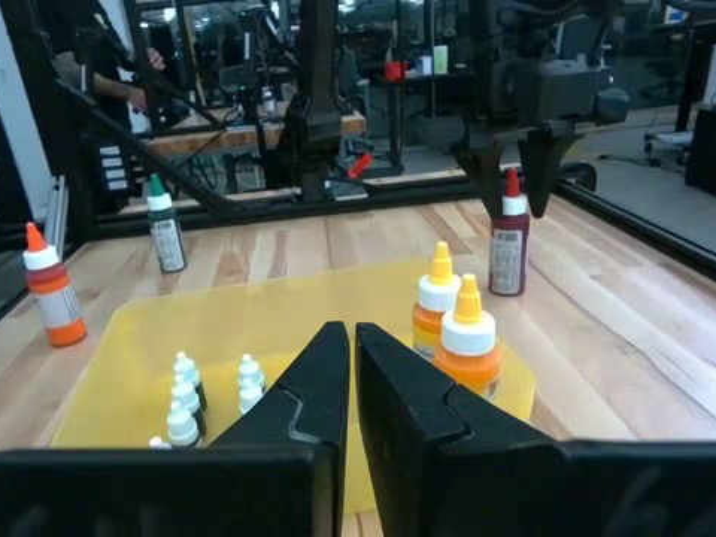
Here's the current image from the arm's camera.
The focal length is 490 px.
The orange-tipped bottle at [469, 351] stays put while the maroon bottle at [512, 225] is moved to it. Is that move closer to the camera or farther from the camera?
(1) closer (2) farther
(1)
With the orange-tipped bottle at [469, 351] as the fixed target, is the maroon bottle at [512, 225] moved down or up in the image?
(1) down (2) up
(1)
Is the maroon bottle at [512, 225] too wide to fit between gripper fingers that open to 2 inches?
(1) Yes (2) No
(2)
